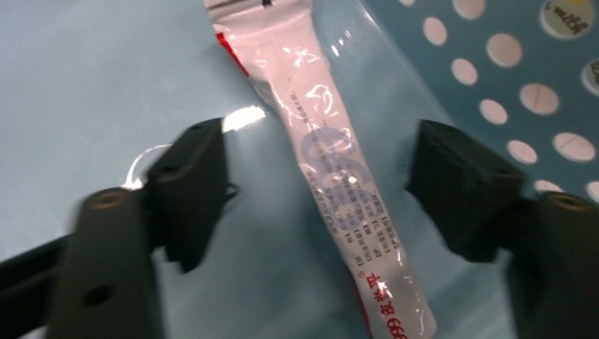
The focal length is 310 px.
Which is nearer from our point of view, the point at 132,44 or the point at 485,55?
the point at 485,55

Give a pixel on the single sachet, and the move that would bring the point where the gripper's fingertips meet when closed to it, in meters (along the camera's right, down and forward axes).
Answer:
[339,184], offset (0.007, 0.009, -0.016)

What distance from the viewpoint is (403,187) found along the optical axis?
0.111 meters

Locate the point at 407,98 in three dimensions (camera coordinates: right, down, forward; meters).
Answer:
(0.039, -0.026, 0.111)

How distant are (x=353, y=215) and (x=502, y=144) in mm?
53

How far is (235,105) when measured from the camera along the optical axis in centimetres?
10.8

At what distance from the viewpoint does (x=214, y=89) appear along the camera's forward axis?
0.108 m

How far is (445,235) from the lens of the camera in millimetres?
83

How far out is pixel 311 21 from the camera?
0.099 meters

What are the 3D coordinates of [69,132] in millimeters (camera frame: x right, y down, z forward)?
(-80, -13, 106)

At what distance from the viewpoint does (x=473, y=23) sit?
78 mm

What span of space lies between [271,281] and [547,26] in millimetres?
104

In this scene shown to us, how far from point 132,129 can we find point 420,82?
10.3cm

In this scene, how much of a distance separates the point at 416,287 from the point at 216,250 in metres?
0.067

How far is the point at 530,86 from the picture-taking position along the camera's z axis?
76mm

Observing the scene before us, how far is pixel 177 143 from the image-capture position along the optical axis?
0.083 meters

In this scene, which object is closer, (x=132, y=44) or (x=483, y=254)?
(x=483, y=254)

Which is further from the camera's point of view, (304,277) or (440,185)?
(304,277)
